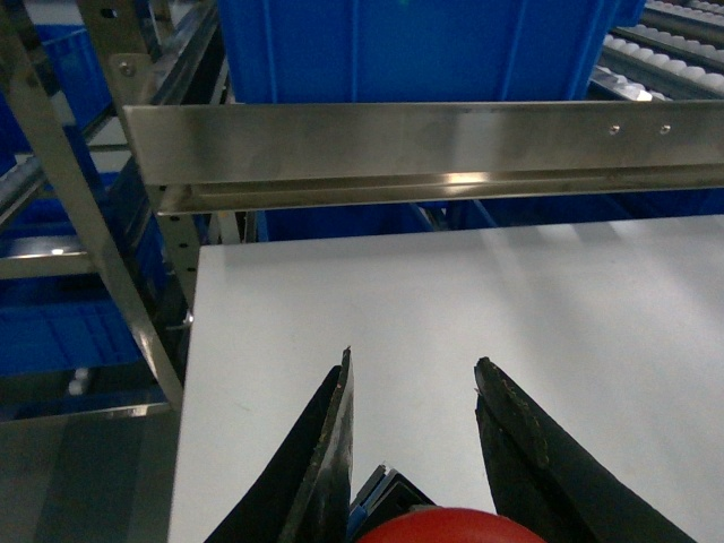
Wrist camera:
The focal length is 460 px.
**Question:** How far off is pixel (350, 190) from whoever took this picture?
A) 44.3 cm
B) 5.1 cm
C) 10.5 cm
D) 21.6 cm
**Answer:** A

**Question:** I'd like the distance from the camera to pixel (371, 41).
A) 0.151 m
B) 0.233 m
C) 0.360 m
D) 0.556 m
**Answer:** C

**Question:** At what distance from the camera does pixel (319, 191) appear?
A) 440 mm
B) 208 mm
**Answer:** A

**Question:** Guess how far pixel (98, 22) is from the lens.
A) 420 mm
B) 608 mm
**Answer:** A

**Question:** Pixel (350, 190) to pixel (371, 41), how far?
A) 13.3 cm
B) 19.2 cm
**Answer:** A

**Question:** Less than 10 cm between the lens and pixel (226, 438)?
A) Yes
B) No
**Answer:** B

